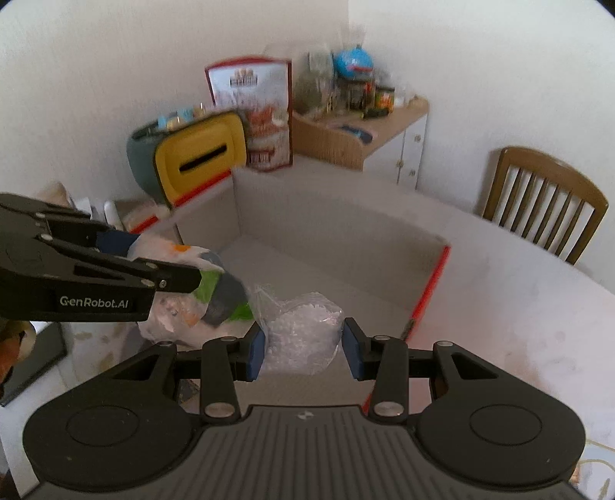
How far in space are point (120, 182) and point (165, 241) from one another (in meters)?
0.447

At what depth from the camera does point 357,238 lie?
0.960 feet

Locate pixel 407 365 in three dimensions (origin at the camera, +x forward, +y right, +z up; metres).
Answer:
(0.076, 0.030, -0.031)

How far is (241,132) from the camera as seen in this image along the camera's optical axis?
0.470 m

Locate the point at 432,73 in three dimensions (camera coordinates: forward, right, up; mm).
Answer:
(798, 457, 653)

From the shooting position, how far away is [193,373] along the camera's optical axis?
0.274 ft

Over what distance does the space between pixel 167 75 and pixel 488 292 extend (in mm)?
692

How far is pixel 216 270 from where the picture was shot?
190 mm

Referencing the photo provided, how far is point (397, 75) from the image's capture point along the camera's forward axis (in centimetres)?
87.3

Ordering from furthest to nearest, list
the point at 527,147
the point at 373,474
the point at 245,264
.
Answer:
the point at 527,147
the point at 245,264
the point at 373,474

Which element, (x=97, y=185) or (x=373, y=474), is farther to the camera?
(x=97, y=185)

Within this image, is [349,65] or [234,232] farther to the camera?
[349,65]

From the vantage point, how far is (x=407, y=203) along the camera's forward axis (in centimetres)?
46.4

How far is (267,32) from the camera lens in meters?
0.599

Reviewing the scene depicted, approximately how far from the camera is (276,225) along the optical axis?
0.360m

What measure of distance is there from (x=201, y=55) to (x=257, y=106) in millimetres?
230

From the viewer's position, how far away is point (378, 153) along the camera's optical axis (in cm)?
61.6

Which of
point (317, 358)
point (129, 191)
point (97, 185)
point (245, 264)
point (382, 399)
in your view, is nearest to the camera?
point (382, 399)

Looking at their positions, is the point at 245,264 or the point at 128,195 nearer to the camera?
the point at 245,264

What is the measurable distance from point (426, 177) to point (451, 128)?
24.1 centimetres

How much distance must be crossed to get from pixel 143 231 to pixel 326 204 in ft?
0.648

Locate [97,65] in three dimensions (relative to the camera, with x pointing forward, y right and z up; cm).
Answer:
(33.3, -37.8, 34.9)

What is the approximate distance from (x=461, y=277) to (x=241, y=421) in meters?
0.363
